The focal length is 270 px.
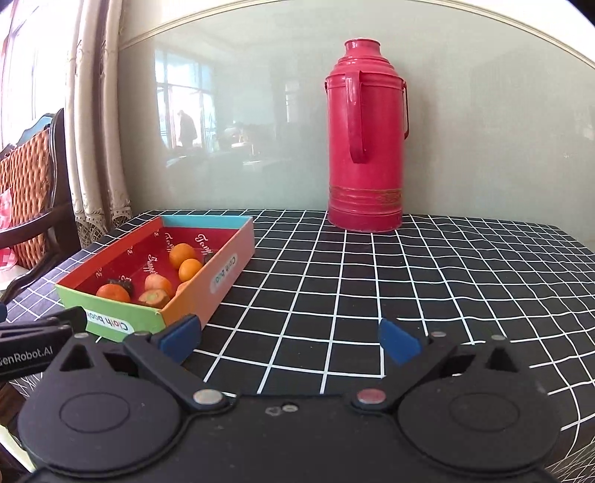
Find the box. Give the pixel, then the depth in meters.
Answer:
(223, 275), 0.300 meters

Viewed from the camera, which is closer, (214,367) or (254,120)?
(214,367)

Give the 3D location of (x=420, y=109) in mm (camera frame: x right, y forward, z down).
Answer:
(279, 490, -307)

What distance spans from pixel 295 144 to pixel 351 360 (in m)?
0.496

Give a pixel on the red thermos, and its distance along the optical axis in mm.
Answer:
(366,149), 417 mm

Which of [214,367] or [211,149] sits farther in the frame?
[211,149]

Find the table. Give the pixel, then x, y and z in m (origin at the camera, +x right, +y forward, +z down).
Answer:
(409, 282), at (0.146, 0.317, 0.037)

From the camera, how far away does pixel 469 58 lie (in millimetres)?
405

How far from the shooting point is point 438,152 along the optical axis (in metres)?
0.517

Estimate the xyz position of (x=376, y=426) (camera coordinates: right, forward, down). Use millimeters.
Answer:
(18, 47, 36)

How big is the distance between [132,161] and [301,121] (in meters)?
0.497

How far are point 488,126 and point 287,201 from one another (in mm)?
519

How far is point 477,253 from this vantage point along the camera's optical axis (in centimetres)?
37.4

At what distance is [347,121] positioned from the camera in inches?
15.33

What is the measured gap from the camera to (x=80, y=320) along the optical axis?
142mm

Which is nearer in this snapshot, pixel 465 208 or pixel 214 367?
pixel 214 367

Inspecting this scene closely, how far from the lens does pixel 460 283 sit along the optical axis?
11.93 inches

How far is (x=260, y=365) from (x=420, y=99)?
1.916 feet

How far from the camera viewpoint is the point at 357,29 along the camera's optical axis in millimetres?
444

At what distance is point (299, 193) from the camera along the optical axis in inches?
24.52
